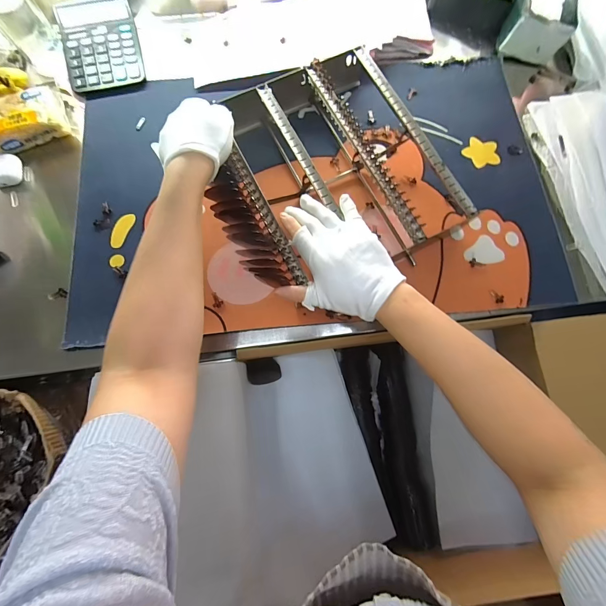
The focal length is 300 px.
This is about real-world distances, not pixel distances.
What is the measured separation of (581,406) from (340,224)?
58.7 cm

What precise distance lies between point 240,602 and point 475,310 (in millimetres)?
448

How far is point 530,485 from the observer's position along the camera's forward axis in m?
0.251

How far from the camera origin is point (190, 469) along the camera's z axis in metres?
0.338

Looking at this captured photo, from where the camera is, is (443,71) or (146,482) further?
(443,71)

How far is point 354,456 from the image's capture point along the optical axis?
0.462 metres

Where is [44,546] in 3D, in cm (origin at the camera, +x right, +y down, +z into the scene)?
(-12.8, 12.1, 14.9)

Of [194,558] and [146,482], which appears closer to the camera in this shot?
[146,482]

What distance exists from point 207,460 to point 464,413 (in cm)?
28.3

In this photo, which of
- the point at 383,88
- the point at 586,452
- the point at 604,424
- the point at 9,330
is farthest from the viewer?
the point at 604,424

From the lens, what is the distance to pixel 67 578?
140 mm

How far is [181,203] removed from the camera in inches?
11.32

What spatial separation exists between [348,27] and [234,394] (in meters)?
0.603

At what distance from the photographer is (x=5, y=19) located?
1.402 ft

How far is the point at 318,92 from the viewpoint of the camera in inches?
16.80

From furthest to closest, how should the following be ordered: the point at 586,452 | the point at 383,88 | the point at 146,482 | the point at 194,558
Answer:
the point at 383,88 → the point at 194,558 → the point at 586,452 → the point at 146,482

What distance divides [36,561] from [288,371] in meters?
0.356

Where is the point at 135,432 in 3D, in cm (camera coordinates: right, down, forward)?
(-11.3, 8.7, 20.4)

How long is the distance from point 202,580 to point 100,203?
492 millimetres

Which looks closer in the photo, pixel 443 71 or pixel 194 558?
pixel 194 558

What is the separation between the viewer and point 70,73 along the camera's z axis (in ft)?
1.609

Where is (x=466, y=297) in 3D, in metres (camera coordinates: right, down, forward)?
(0.229, -0.007, 0.421)

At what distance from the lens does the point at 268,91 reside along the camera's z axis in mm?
423
